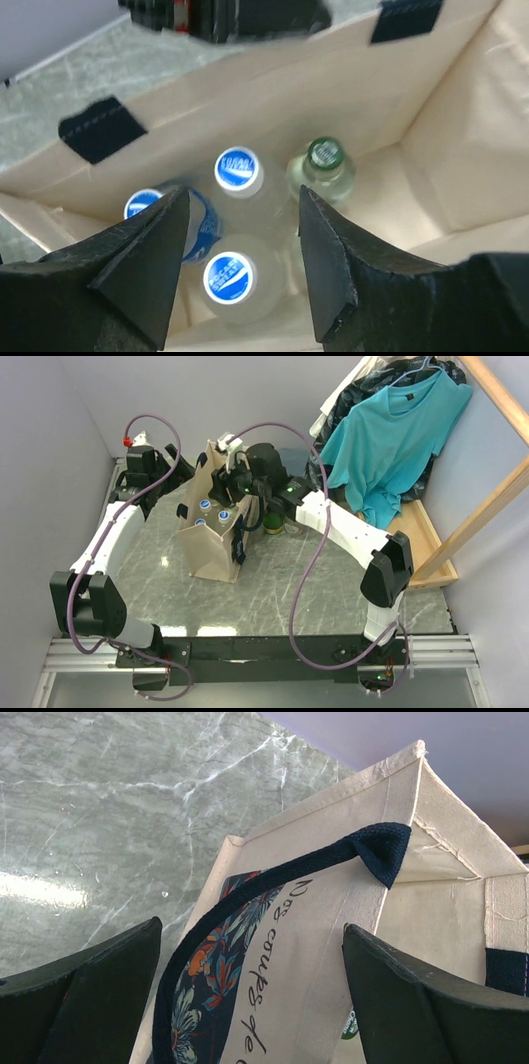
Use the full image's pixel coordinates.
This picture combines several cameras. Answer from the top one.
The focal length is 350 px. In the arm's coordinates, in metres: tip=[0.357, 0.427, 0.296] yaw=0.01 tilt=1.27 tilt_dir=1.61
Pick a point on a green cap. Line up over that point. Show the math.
Green cap: pixel (324, 155)
Spot straight below the gripper: (278, 256)
Gap right in the image ~ 0.046 m
Gap up in the image ~ 0.057 m
Image right, in the arm's axes = (cos(yaw), sin(yaw)) = (cos(0.01), sin(0.01)) = (1.000, 0.010)
Image up, in the arm's axes = (-sin(yaw), cos(yaw)) = (-0.010, 1.000)
Move = gap right * image right + gap up * image up = 0.046 * (1.000, 0.010) + 0.057 * (-0.010, 1.000) = (0.045, 0.057) m
Target = tip + move = (0.357, 0.427) + (0.045, 0.057) = (0.402, 0.484) m
Distance to move = sqrt(0.045**2 + 0.057**2) = 0.073 m
Lined up already (within 0.02 m)? 0.073 >= 0.02, so no
